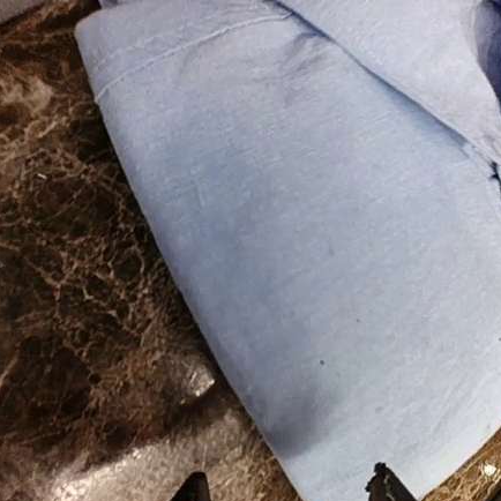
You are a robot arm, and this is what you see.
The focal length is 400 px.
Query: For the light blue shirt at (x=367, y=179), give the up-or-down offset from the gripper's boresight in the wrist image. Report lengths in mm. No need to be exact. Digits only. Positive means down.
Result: -70
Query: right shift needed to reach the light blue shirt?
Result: yes
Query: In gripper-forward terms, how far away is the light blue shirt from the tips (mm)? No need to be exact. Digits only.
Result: 40
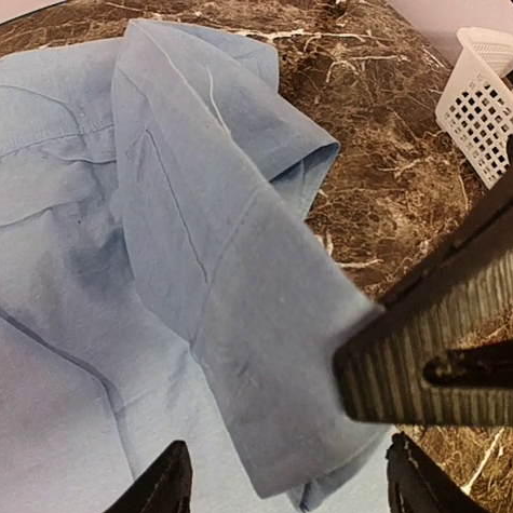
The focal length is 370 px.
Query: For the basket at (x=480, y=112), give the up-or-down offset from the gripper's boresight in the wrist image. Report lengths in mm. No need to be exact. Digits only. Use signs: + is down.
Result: -94
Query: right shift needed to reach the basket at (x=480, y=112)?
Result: yes
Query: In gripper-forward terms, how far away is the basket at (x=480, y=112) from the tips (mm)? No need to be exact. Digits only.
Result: 285
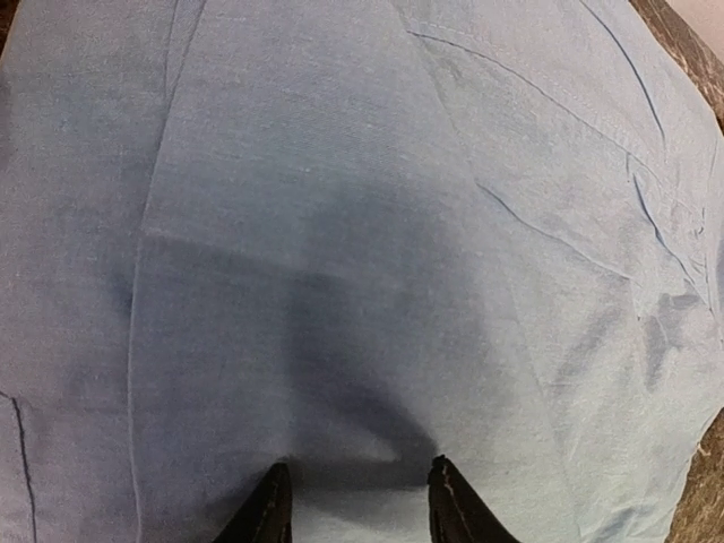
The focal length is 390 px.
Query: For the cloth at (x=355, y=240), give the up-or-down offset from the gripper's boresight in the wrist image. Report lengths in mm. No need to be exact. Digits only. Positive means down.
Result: -56
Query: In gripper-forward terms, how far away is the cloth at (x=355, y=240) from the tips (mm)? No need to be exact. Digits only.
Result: 25
